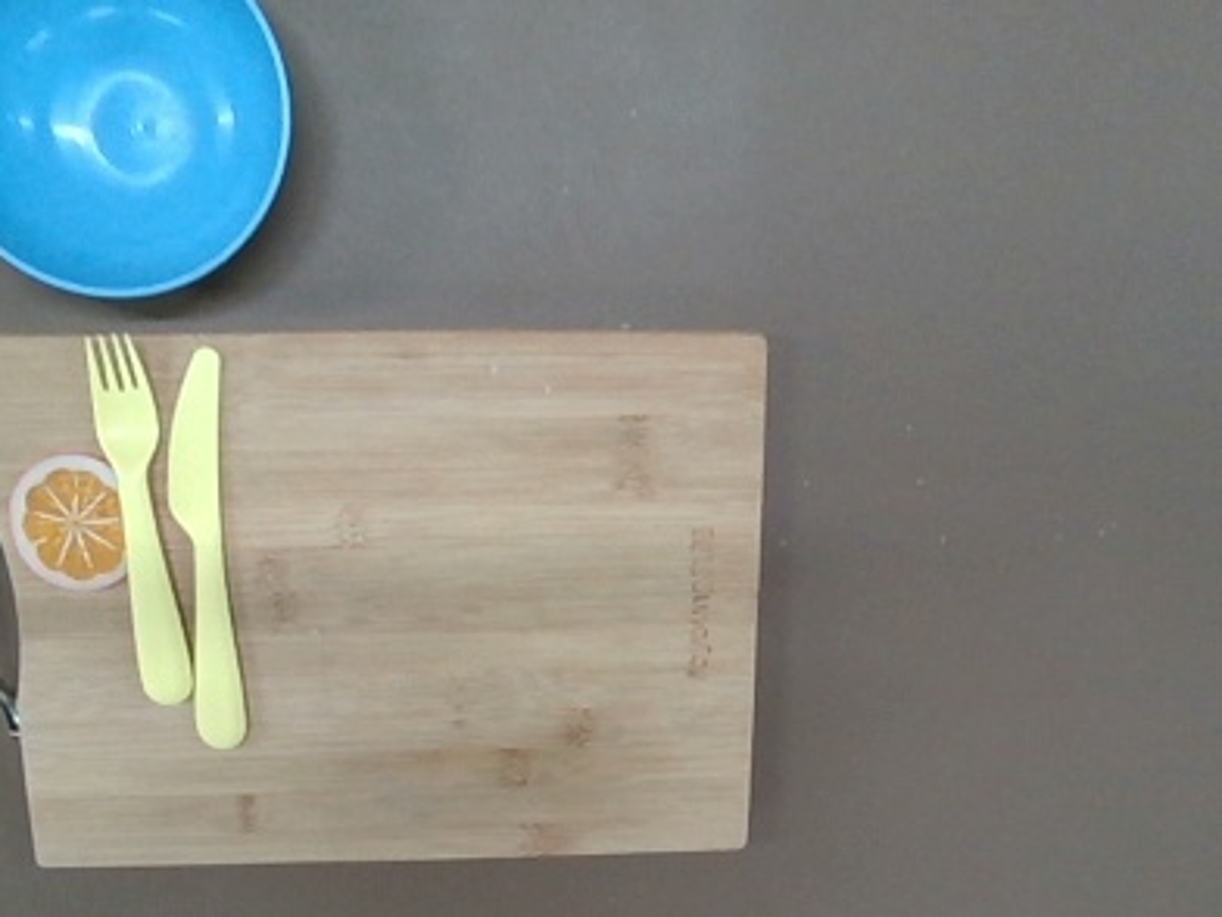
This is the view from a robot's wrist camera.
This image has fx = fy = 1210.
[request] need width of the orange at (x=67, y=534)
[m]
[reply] 0.046 m
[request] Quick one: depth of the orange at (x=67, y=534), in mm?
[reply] 507 mm
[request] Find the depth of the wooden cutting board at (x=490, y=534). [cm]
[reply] 52.3 cm
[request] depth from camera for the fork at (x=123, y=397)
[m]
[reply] 0.495 m
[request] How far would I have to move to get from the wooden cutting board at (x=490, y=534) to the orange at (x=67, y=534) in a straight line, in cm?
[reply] 17.8 cm
